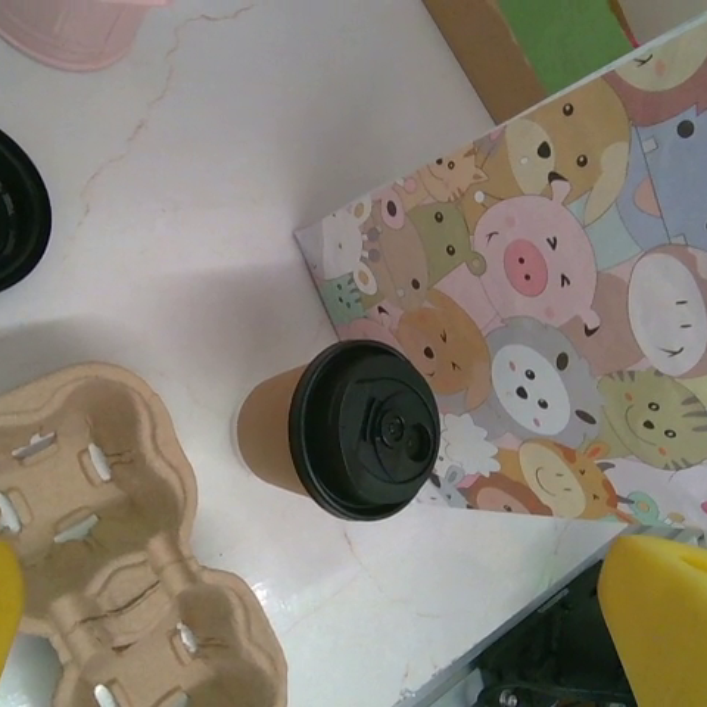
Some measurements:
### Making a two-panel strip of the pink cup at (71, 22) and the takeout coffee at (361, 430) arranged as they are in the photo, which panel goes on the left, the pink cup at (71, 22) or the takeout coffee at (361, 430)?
The pink cup.

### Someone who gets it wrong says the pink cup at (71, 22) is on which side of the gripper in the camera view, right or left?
Right.

